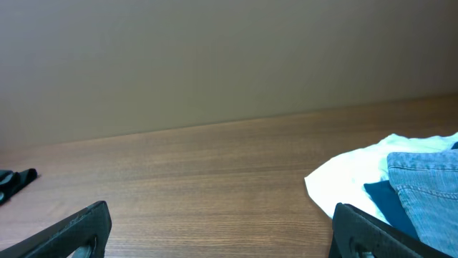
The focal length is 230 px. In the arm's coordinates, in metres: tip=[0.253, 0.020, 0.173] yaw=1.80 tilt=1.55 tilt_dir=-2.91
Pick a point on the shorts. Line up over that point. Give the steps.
Shorts: at (429, 188)
Where the gripper would land: below the picture
Gap right in the picture ≈ 0.225 m
Gap up in the picture ≈ 0.156 m
Picture right, in the arm's axes = (cos(yaw), sin(yaw)) = (cos(1.80), sin(1.80)) = (-0.227, 0.974)
Picture up, in the arm's axes = (-sin(yaw), cos(yaw)) = (-0.974, -0.227)
Move = gap right · picture right + gap up · picture up = 0.225 · (-0.227, 0.974) + 0.156 · (-0.974, -0.227) = (-0.203, 0.184) m
New position = tip + move = (0.253, 0.020) + (-0.203, 0.184) = (0.050, 0.204) m
Distance to move = √((-0.203)² + 0.184²) = 0.274 m
Already lined up (within 0.02 m)? 0.274 ≥ 0.02, so no
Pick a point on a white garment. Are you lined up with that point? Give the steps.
White garment: at (343, 182)
Where the gripper would land: below the picture
Gap right in the picture ≈ 0.142 m
Gap up in the picture ≈ 0.201 m
Picture right, in the arm's axes = (cos(yaw), sin(yaw)) = (cos(1.80), sin(1.80)) = (-0.227, 0.974)
Picture up, in the arm's axes = (-sin(yaw), cos(yaw)) = (-0.974, -0.227)
Move = gap right · picture right + gap up · picture up = 0.142 · (-0.227, 0.974) + 0.201 · (-0.974, -0.227) = (-0.228, 0.093) m
New position = tip + move = (0.253, 0.020) + (-0.228, 0.093) = (0.025, 0.113) m
Distance to move = √((-0.228)² + 0.093²) = 0.246 m
Lined up (within 0.02 m)? 0.246 ≥ 0.02, so no
